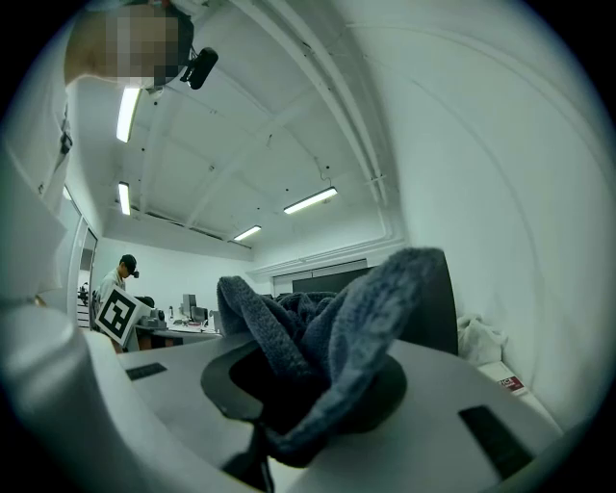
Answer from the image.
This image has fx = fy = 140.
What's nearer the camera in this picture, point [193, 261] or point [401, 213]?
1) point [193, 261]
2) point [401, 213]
2) point [401, 213]

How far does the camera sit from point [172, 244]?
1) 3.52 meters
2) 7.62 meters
1) 3.52 meters

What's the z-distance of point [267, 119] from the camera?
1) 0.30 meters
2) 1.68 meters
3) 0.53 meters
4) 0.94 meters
2) 1.68 meters

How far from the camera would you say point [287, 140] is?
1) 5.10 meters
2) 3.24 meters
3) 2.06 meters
3) 2.06 meters

